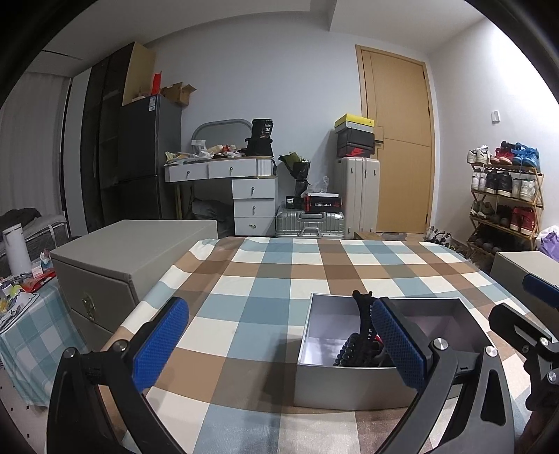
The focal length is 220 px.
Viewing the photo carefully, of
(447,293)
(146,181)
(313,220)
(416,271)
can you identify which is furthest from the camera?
(146,181)

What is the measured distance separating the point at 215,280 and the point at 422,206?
2.43 meters

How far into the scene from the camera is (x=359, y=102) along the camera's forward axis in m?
1.74

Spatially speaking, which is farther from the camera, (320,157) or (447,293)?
(320,157)

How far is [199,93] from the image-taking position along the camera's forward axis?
1.76 metres

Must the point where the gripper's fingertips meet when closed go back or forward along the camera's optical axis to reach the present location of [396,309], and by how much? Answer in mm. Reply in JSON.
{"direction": "back", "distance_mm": 42}

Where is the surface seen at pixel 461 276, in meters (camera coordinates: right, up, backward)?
(0.396, -0.081, -0.340)

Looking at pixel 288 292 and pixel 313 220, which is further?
pixel 313 220

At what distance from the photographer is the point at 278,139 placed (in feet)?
6.26

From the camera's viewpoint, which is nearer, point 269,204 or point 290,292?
point 290,292

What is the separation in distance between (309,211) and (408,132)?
61.10 inches

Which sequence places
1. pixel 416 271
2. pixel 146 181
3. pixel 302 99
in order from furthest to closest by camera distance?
pixel 302 99, pixel 146 181, pixel 416 271

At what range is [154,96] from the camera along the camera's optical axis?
133.7cm

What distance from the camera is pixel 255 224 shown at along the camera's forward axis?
5.624ft

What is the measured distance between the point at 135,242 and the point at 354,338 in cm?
47.5

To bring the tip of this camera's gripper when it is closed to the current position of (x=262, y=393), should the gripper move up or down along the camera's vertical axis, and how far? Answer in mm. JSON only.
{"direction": "down", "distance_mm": 105}

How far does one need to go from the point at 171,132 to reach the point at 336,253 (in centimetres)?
199.8

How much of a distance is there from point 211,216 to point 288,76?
5.203 ft

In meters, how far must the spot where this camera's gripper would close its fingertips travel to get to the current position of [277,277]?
0.26

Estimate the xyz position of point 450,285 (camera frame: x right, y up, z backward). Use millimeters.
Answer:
(332, -90, -315)

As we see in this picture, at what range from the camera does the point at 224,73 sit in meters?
1.69

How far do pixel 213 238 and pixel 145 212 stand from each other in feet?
5.07

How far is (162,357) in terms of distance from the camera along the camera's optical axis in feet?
0.23

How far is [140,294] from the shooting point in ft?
0.96

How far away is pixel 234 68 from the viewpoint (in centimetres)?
167.2

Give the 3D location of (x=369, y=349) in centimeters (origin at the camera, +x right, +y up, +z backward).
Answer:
(7.5, -9.3, -15.3)

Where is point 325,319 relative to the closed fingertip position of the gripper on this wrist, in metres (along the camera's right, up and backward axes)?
(0.049, -0.052, -0.088)
